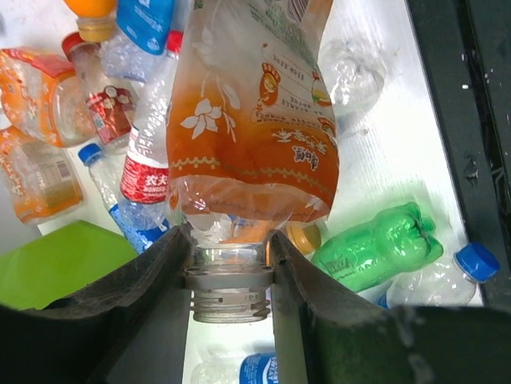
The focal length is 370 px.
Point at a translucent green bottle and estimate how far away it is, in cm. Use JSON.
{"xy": [389, 246], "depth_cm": 32.1}
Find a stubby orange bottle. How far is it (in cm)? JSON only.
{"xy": [87, 8], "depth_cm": 38.6}
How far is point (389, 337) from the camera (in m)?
0.03
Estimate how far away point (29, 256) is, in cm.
52.1
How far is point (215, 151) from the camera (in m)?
0.10
